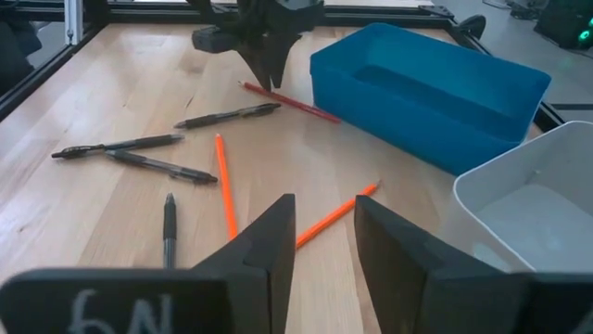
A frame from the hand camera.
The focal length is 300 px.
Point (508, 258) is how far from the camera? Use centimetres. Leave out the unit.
18.8
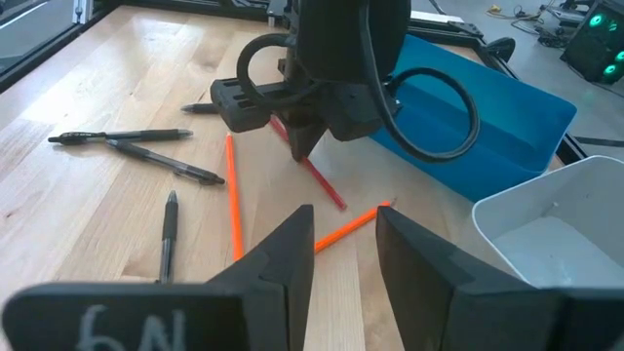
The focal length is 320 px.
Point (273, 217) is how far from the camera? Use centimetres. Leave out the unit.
29.9
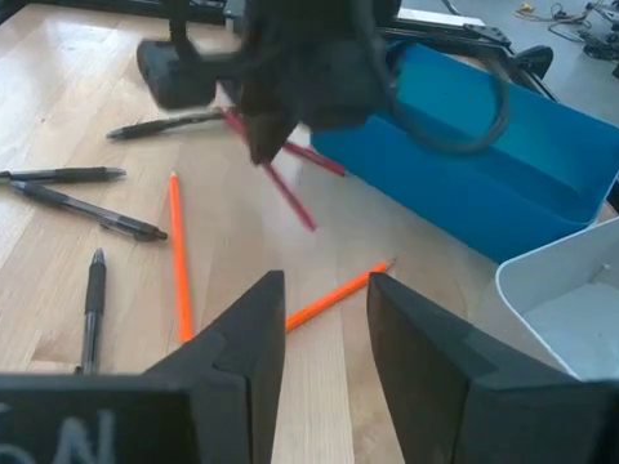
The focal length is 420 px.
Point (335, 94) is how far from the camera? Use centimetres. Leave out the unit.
23.7
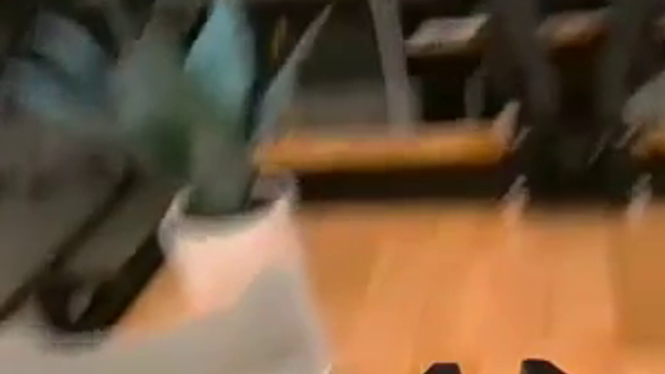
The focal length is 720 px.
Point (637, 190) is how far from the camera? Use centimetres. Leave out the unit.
59.8
